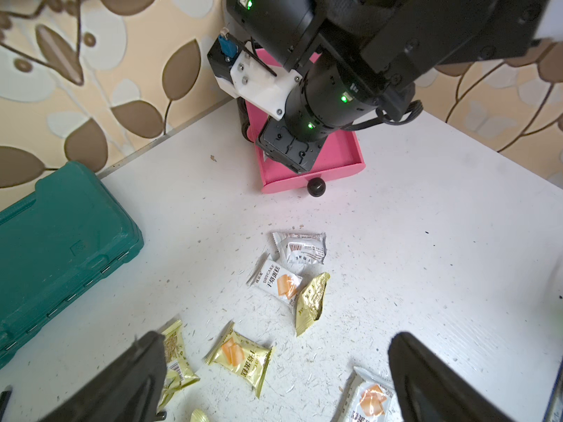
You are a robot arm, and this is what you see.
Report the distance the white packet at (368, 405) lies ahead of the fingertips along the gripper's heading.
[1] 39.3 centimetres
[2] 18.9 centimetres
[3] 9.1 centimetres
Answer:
[3]
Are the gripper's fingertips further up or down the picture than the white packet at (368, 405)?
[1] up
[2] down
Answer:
[1]
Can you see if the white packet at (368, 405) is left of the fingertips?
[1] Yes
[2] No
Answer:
[2]
